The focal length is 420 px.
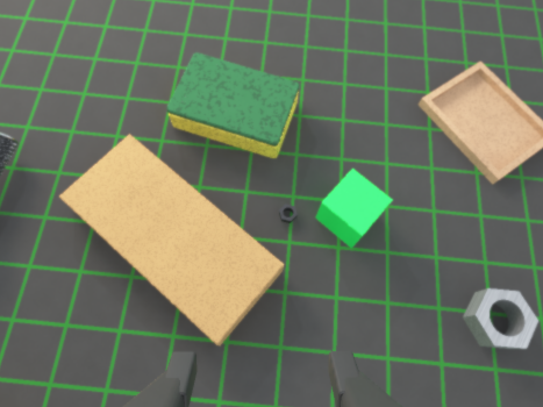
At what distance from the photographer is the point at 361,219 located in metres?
0.30

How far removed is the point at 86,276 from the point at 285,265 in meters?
0.15

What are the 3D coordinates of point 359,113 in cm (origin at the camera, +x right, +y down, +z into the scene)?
(7.9, -8.1, 37.3)

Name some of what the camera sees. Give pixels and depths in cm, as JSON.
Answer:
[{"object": "tray", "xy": [486, 121], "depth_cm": 37.1}, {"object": "block", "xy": [352, 207], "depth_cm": 30.3}, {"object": "nut", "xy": [287, 208], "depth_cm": 33.7}, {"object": "sponge", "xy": [234, 105], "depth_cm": 33.9}, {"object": "box", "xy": [174, 237], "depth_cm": 30.3}]

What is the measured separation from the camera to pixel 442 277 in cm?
32.6

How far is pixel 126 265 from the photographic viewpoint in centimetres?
32.2

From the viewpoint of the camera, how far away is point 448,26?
1.346 ft

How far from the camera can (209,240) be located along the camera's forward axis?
0.994ft

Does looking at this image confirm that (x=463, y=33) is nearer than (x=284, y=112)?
No

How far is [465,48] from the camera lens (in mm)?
402

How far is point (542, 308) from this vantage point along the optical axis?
0.32 meters

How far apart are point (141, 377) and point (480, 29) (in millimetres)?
433

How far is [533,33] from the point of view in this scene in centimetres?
41.1

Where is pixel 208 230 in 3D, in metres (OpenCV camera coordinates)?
(-0.045, 0.020, 0.305)

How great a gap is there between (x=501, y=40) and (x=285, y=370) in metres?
0.37

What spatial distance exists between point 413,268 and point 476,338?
65 millimetres
